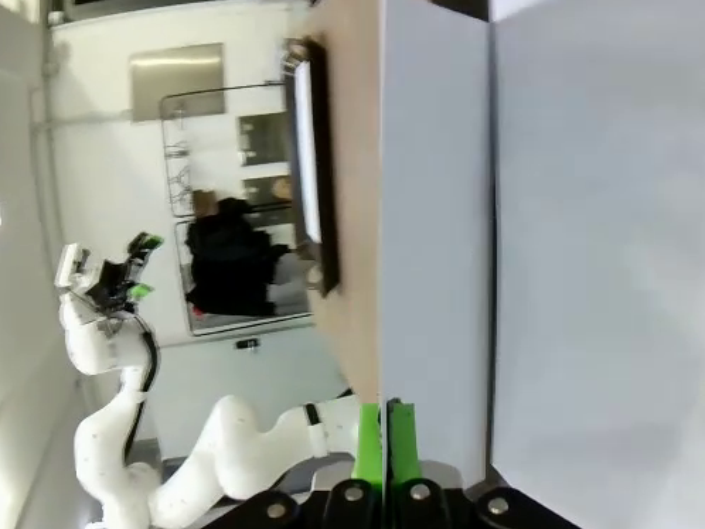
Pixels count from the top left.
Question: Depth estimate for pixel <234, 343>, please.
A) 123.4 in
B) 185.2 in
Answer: B

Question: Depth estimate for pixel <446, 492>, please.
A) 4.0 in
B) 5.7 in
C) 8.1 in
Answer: A

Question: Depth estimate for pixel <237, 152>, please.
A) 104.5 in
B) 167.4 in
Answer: B

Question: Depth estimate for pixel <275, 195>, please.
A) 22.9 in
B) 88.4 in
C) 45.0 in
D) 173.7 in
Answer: D

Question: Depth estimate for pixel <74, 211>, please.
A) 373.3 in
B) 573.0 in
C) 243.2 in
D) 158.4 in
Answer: D

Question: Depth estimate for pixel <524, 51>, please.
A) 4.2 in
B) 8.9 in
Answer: B

